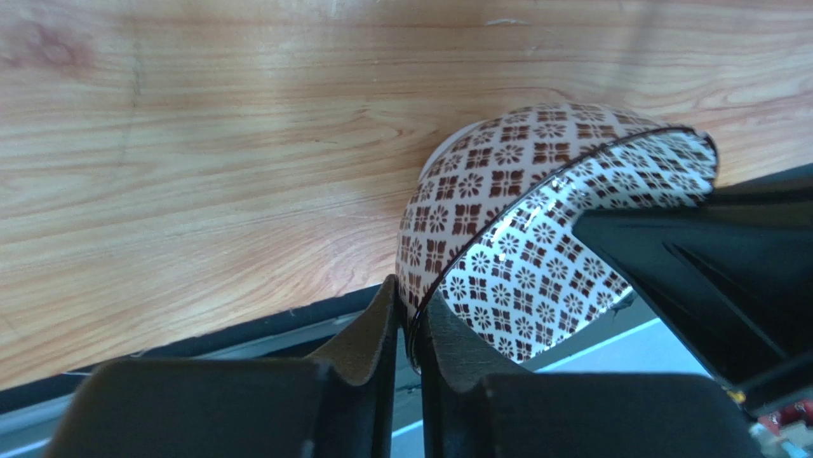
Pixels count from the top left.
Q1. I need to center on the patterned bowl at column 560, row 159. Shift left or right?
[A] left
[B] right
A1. B

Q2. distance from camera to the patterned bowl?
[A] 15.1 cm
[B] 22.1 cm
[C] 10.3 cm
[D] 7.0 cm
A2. C

